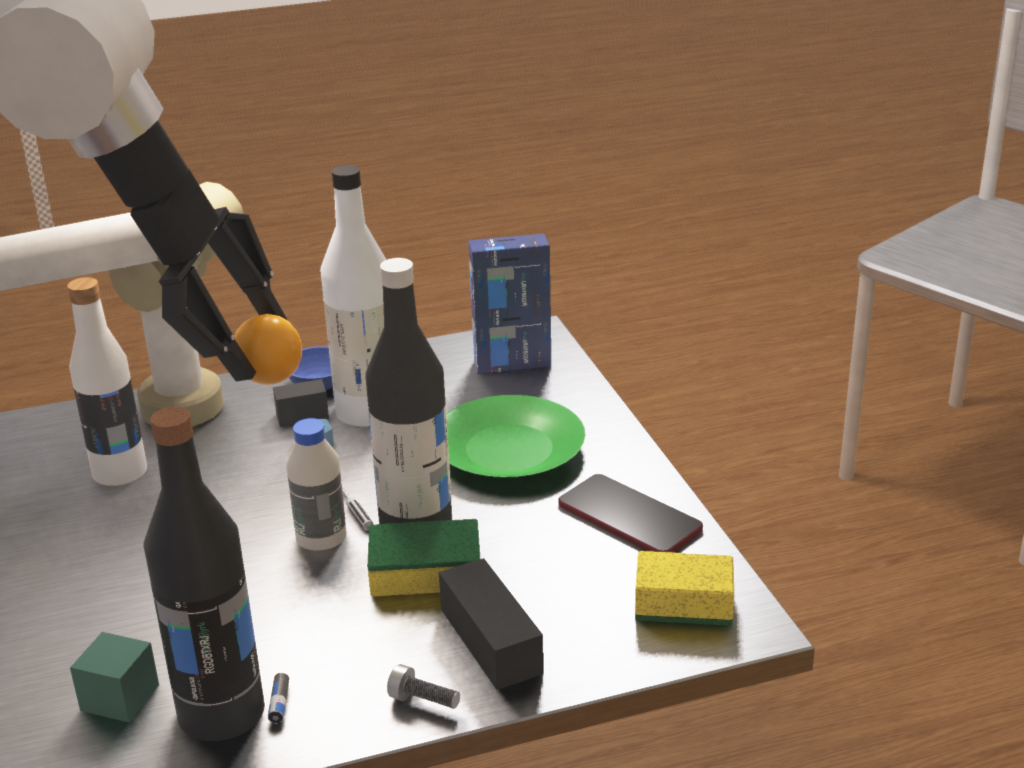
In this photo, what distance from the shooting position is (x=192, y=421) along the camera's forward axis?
164.8 cm

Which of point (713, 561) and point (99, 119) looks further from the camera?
point (713, 561)

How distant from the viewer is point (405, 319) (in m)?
1.331

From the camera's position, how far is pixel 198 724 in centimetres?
120.2

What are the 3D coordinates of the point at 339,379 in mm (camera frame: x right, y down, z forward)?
(-198, -5, 1626)

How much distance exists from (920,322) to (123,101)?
250.9 centimetres

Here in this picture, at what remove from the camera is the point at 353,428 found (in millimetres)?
1643

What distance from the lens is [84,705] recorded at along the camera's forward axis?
1.241 metres

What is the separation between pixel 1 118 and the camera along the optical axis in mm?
4668

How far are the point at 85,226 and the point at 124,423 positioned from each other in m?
0.216

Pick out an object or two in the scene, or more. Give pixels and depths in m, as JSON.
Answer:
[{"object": "bolt", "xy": [419, 688], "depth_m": 1.230}, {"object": "bottle", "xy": [351, 298], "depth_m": 1.564}]

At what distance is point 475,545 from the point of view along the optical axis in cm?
137.9

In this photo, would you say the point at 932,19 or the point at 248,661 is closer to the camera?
the point at 248,661

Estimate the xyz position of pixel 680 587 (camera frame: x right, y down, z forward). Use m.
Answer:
(0.156, 0.188, 1.311)

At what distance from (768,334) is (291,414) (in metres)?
1.796

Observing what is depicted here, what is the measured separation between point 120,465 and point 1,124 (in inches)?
135.49

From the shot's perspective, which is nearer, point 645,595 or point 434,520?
point 645,595

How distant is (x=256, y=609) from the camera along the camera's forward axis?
53.61 inches
